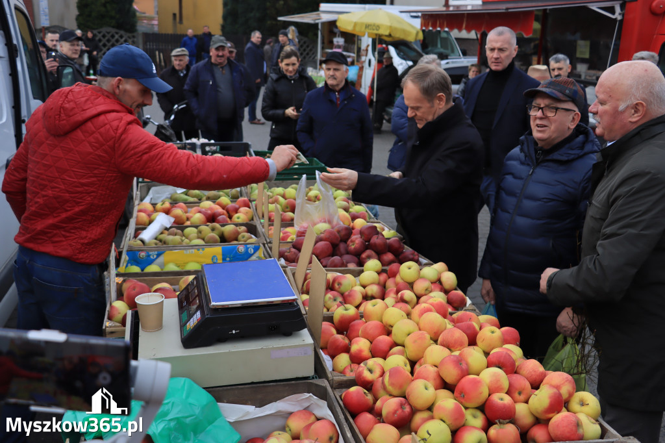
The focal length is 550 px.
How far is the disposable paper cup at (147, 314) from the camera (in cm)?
202.3
